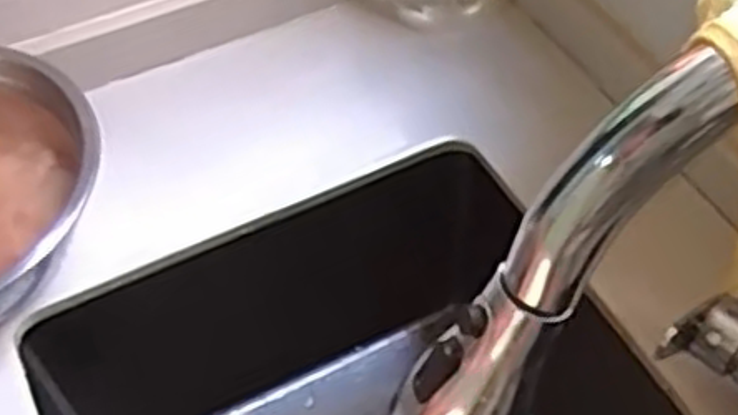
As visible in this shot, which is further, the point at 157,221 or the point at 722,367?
the point at 157,221

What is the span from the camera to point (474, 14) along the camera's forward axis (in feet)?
2.80

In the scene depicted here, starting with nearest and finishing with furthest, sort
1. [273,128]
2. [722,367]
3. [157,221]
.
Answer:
[722,367]
[157,221]
[273,128]

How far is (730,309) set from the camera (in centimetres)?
57.0

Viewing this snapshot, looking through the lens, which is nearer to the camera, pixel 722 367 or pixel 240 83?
pixel 722 367

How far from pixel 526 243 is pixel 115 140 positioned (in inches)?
18.95

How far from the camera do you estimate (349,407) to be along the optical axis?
879 millimetres

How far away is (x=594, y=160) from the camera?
31.1 cm

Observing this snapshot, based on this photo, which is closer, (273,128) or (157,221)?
(157,221)

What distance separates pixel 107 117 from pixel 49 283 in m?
0.16

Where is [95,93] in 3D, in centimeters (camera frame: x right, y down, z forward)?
(-21.1, -8.8, 79.6)

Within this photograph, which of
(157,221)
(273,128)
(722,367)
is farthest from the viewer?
(273,128)

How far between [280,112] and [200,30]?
0.316ft

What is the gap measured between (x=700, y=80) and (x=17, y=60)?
1.758ft

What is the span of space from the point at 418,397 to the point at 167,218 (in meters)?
0.38

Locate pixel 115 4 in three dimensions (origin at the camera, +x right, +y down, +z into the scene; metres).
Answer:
(-0.192, -0.155, 0.780)

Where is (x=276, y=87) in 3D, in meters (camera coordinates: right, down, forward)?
(-0.073, -0.096, 0.813)

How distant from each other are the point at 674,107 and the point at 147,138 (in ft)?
1.74

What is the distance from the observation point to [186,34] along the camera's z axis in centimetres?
81.5

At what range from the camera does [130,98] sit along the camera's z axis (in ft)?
2.62

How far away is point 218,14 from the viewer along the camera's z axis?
81.7 cm

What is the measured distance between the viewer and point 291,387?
0.88 meters

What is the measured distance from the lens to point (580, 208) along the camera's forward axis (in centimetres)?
32.0
